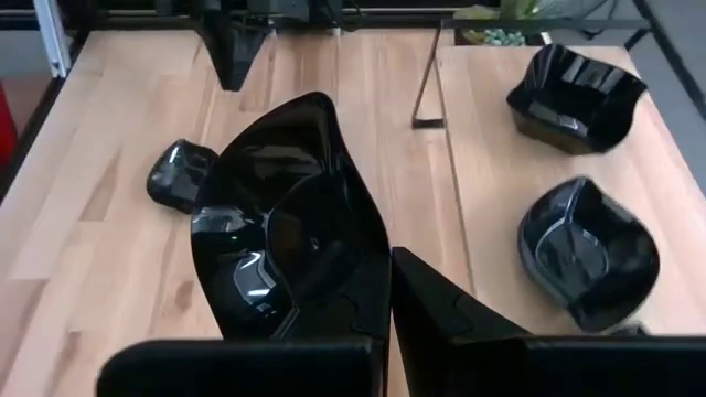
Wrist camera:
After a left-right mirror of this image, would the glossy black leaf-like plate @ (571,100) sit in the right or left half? Left
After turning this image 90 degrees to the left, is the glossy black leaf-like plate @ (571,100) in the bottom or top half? Top
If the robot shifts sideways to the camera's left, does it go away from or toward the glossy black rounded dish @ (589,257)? Away from
